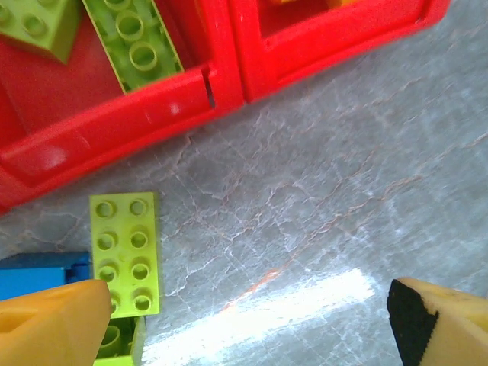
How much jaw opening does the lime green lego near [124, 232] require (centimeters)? The lime green lego near [124, 232]: about 3.1cm.
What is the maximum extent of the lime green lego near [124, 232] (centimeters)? I'd guess 6.2cm.
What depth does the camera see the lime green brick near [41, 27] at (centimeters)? It's about 13.9cm away.
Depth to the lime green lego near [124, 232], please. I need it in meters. 0.151m or so.
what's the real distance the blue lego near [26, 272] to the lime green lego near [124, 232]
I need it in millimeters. That's roughly 45mm.
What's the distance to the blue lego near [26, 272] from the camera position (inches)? Roughly 5.3in from the viewpoint.
